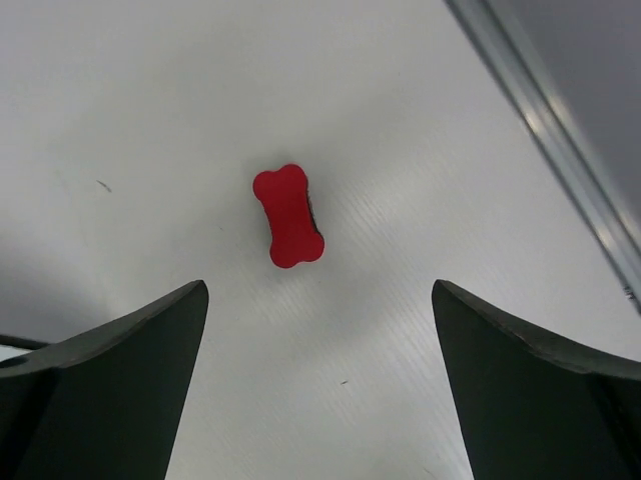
How far from the camera would you say pixel (x=352, y=286) is? No need to be exact. -> About 310 millimetres.
how far is it pixel (x=502, y=278) to the block seen at (x=288, y=216)
No need to be exact. -> About 174 millimetres.
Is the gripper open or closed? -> The gripper is open.
Please estimate how far the metal frame rail seen at (x=561, y=130) lies from pixel (x=42, y=285). No need to be exact. -> About 436 millimetres.
Find the distance between pixel (x=136, y=415) and the camera. No need to be exact. -> About 95 millimetres.
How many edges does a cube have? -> Twelve edges
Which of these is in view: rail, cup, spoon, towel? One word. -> Rail
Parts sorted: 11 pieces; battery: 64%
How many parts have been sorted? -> 11 pieces
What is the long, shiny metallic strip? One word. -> Rail
